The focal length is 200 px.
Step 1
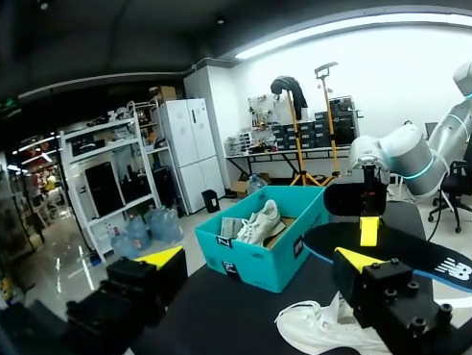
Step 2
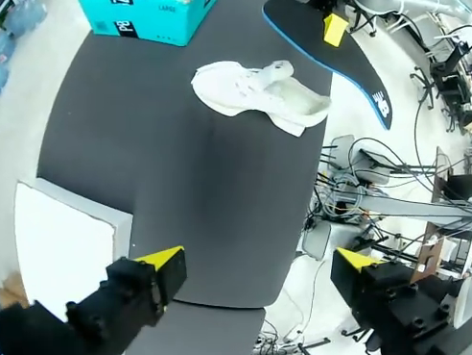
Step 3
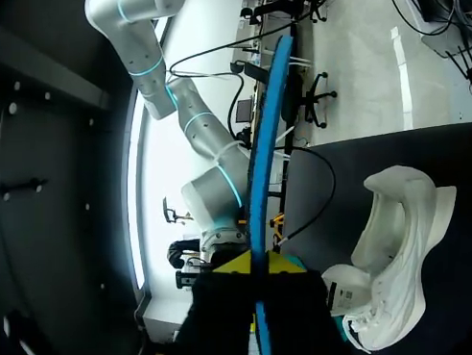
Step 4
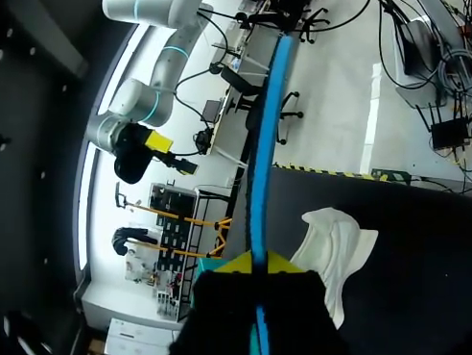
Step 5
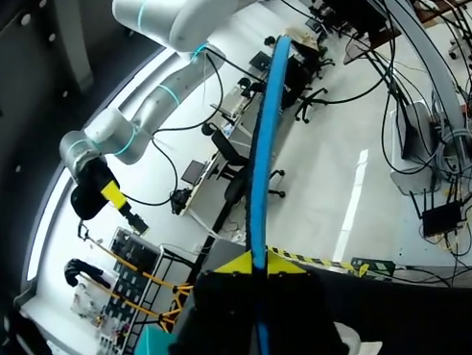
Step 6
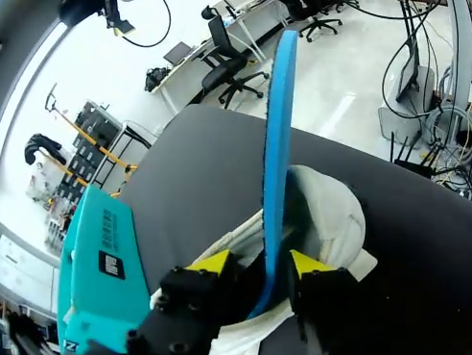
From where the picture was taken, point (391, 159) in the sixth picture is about 0.7 m away.
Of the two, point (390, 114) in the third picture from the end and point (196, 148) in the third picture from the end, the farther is point (196, 148) in the third picture from the end.
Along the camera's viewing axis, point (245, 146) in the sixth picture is 0.4 m out.
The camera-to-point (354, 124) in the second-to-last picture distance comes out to 1.7 m.
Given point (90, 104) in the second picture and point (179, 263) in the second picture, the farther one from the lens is point (90, 104) in the second picture.
